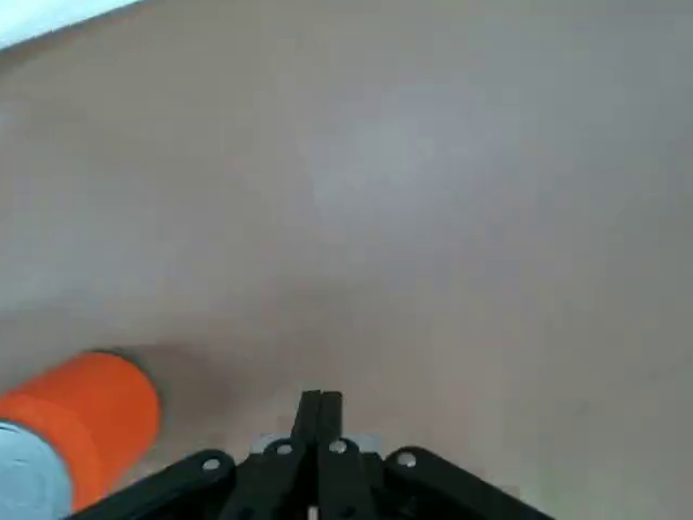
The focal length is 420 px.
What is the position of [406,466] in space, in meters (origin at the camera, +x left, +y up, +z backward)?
(-0.014, -0.048, -0.099)

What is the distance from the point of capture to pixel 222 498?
0.081 m

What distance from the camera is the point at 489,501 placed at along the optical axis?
86 mm

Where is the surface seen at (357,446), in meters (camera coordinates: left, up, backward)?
(-0.003, -0.047, -0.107)

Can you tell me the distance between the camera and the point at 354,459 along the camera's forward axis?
0.321 feet

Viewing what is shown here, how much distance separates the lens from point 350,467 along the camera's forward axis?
3.70 inches

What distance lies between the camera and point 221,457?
100 mm

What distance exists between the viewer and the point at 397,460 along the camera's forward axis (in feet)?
0.331

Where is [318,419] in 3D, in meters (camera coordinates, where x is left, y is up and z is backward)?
(0.009, -0.047, -0.124)

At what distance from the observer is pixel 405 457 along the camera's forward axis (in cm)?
10.1

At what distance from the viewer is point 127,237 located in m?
0.583

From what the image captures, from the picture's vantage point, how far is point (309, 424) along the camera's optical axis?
12.2cm
